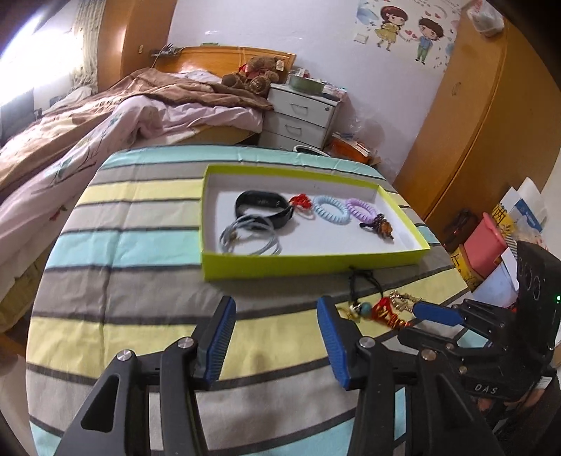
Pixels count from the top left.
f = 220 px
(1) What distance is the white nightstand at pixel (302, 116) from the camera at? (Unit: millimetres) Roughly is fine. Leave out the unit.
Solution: 1062
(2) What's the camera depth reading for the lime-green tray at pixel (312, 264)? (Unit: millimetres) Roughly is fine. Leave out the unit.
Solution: 189
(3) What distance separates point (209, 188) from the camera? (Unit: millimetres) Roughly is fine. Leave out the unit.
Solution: 265
